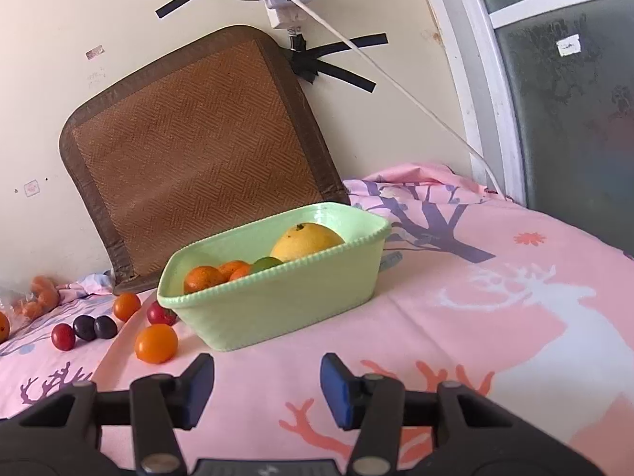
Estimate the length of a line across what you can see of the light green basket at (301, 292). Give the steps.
Real size ≈ 14.5 cm
Edges: (172, 309), (383, 240)
Apparent size = √((383 - 172)² + (309 - 240)²) = 222 px
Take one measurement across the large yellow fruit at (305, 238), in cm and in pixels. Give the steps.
Real size ≈ 4.6 cm
Edges: (272, 249), (332, 230)
Apparent size = √((332 - 272)² + (249 - 230)²) = 63 px
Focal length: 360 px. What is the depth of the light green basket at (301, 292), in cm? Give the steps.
Distance = focal length · real size / apparent size = 360 · 14.5 / 222 = 23.5 cm
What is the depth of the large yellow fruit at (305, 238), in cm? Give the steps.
Distance = focal length · real size / apparent size = 360 · 4.6 / 63 = 26.3 cm
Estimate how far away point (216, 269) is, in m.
0.287
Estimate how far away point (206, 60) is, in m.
0.449
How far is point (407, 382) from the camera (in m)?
0.168
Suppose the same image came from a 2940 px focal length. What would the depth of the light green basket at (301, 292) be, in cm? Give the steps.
Distance = focal length · real size / apparent size = 2940 · 14.5 / 222 = 192.0 cm
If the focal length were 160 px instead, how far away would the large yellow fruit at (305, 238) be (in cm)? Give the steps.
Distance = focal length · real size / apparent size = 160 · 4.6 / 63 = 11.7 cm
